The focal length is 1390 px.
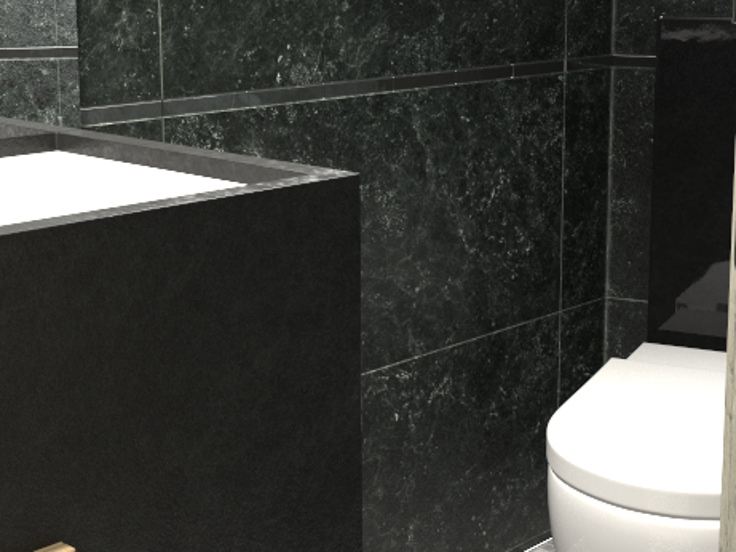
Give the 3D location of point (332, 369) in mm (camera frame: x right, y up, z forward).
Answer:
(-41, -110, 1672)

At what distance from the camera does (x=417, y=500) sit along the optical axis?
2805 mm

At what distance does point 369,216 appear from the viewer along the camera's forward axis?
2574 millimetres

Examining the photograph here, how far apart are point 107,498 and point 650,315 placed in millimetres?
1668

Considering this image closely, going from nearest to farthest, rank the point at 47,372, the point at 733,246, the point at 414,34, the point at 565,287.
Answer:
the point at 733,246 → the point at 47,372 → the point at 414,34 → the point at 565,287

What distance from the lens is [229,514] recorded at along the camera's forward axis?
5.21ft

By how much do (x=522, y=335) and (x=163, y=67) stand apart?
1118 millimetres

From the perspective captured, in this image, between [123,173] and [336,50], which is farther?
[336,50]

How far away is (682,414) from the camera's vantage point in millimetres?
2360

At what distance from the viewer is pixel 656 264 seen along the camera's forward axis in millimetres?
2857

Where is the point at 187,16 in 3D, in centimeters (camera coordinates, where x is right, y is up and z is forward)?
(-29, 41, 220)

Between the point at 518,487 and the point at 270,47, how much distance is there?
3.95ft

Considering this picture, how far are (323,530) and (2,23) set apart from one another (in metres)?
0.82

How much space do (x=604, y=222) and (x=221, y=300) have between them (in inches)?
68.8

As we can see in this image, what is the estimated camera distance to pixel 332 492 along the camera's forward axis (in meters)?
1.71

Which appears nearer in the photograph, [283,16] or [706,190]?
[283,16]

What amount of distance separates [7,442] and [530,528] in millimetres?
1920

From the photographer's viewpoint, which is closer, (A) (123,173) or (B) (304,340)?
(B) (304,340)

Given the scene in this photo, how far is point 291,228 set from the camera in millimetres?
1585

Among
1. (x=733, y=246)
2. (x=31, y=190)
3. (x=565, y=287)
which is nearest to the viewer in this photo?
(x=733, y=246)

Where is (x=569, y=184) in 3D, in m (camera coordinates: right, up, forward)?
(0.44, 0.20, 3.01)

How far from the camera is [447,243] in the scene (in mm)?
2747

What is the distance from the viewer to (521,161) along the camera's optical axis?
2.87m
